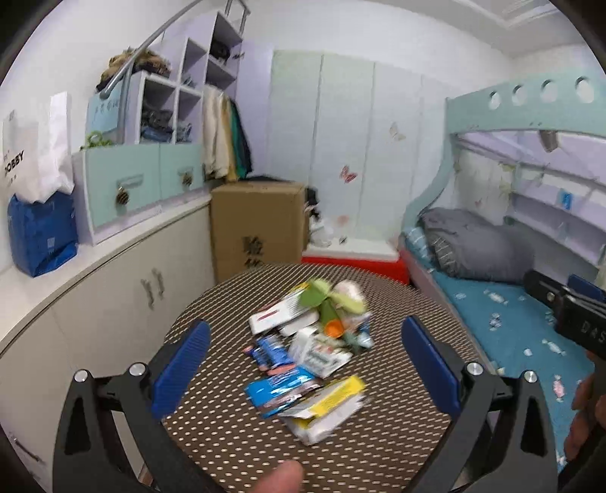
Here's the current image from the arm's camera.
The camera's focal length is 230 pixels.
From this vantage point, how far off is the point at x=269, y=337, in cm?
35.1 cm
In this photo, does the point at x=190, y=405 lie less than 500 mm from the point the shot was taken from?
yes
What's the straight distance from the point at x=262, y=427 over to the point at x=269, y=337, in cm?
15.1 cm
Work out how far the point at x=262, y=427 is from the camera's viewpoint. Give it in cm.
22.0 cm
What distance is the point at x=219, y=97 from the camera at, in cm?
104.5 cm
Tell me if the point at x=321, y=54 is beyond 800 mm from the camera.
yes
